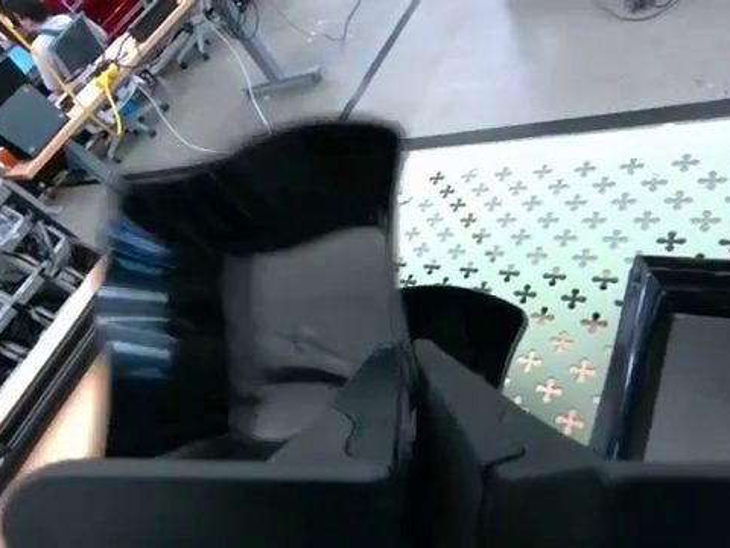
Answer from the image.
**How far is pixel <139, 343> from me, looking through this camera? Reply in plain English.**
13.2 cm or so.

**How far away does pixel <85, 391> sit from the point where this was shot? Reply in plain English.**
It's 56.2 cm away.

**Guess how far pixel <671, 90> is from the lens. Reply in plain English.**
Maybe 150.7 cm.

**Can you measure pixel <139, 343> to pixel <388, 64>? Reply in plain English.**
Roughly 265.5 cm in a straight line.

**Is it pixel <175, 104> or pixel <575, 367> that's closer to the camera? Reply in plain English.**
Pixel <575, 367> sits closer.

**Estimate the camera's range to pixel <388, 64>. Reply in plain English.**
Maybe 254.4 cm.

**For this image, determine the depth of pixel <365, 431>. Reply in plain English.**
About 6.6 cm.

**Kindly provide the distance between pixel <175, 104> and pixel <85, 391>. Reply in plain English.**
That's roughly 395.3 cm.

